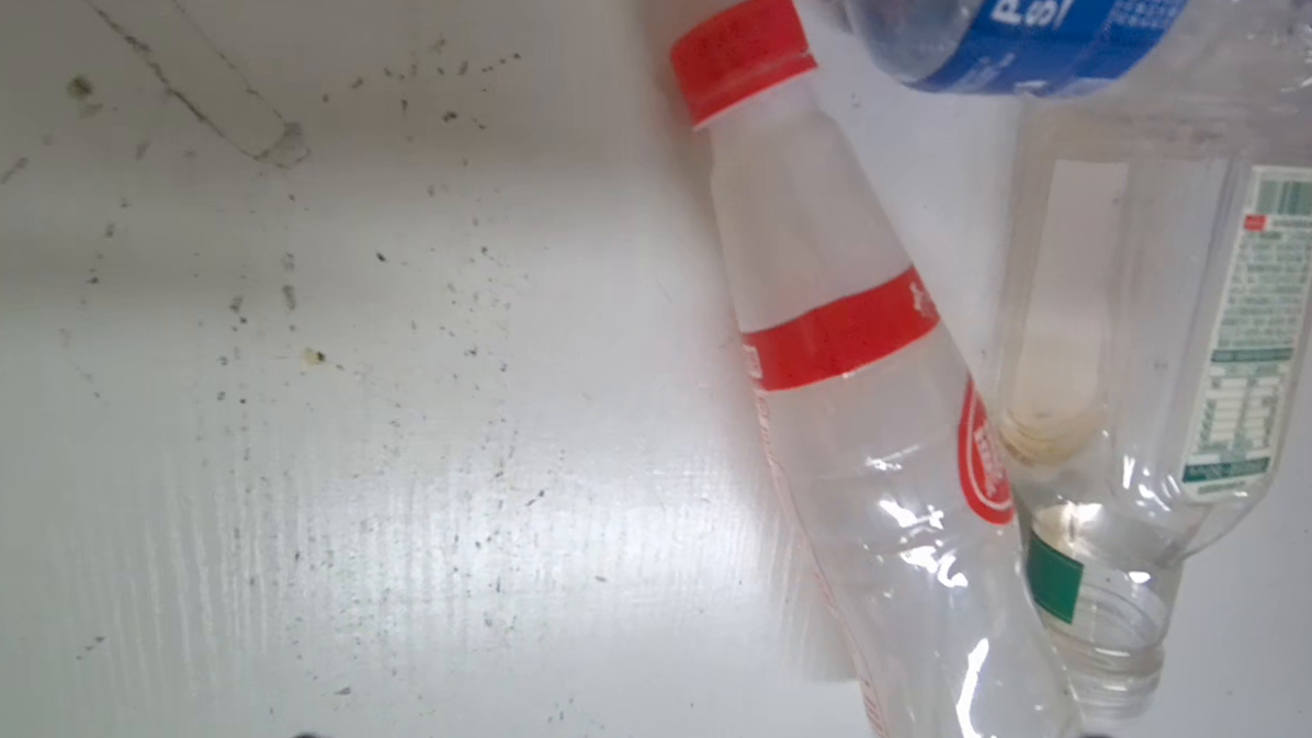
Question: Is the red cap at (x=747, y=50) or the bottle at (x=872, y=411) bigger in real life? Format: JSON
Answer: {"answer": "bottle"}

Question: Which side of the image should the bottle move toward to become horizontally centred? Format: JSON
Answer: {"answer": "left"}

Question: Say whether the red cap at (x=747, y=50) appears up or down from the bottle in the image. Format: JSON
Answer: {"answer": "up"}

